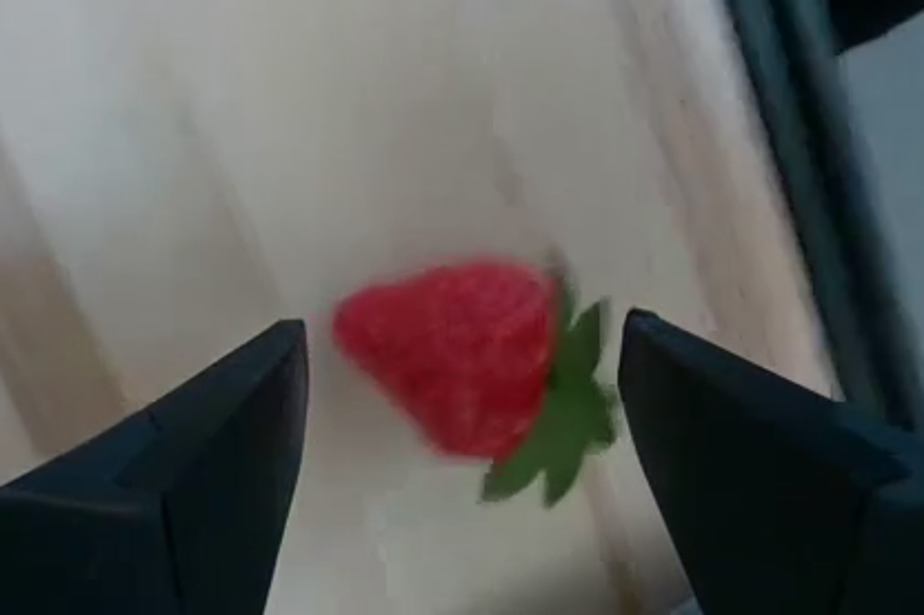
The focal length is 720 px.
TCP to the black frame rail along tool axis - 5.0 centimeters
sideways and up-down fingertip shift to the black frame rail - right 7.1 centimeters and up 2.7 centimeters
